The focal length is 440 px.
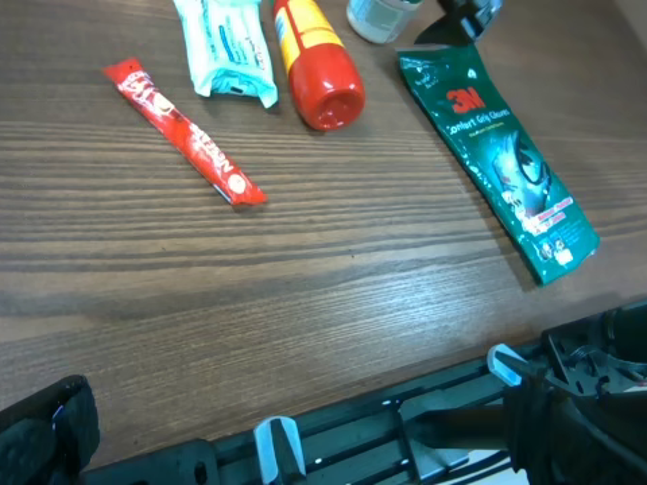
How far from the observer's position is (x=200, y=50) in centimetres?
34.4

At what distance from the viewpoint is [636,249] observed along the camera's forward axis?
0.548 m

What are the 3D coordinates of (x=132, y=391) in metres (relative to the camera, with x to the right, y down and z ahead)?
(-0.116, 0.090, 0.259)

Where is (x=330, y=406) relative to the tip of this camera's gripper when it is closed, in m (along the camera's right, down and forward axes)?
(0.009, 0.079, 0.207)

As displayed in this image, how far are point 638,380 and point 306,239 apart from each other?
1.071ft

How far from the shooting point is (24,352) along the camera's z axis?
0.244 m

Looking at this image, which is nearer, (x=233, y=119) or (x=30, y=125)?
(x=30, y=125)

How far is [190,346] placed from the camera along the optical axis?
284 millimetres

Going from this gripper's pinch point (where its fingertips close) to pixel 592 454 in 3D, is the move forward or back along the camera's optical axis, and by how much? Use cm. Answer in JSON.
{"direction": "back", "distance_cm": 2.3}

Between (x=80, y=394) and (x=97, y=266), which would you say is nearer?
(x=80, y=394)

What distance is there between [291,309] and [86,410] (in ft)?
0.776

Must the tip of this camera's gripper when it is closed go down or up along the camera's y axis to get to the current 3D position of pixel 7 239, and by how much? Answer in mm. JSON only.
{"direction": "up", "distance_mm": 36}

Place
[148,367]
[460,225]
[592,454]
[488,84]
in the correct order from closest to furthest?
[592,454] < [148,367] < [460,225] < [488,84]

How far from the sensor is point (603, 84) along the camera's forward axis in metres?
0.694

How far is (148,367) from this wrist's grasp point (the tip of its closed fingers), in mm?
207

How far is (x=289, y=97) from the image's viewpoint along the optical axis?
40.6cm

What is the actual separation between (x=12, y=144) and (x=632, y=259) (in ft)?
2.097

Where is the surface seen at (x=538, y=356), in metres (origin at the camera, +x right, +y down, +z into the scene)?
(0.189, 0.100, 0.390)

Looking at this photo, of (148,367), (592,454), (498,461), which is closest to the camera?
(592,454)

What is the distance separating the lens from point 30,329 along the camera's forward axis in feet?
0.817

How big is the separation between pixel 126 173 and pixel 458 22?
294 mm

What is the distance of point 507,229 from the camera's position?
458mm

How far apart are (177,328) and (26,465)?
0.219m

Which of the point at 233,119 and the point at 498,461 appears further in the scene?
the point at 233,119

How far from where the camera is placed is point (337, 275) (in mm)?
353

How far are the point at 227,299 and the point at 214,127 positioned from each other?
0.147 meters

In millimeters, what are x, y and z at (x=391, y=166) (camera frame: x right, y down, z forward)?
(65, -74, 427)
